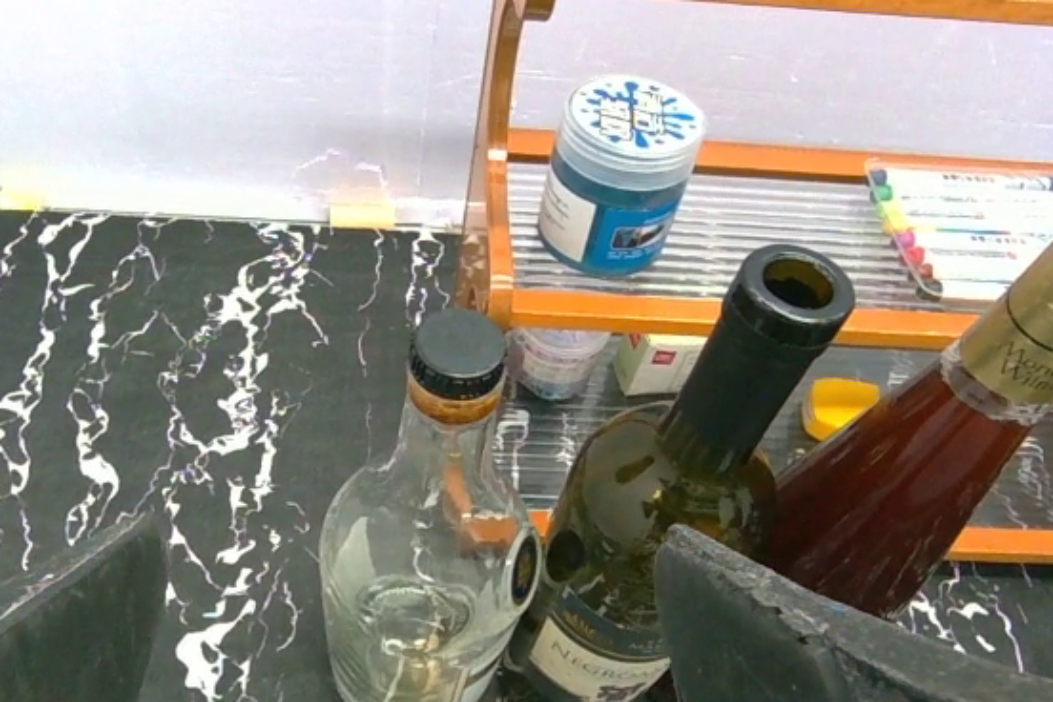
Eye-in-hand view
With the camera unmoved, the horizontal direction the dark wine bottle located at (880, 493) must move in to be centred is left.
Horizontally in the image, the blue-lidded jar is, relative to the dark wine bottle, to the left.
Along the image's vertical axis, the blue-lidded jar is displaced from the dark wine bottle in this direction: up.
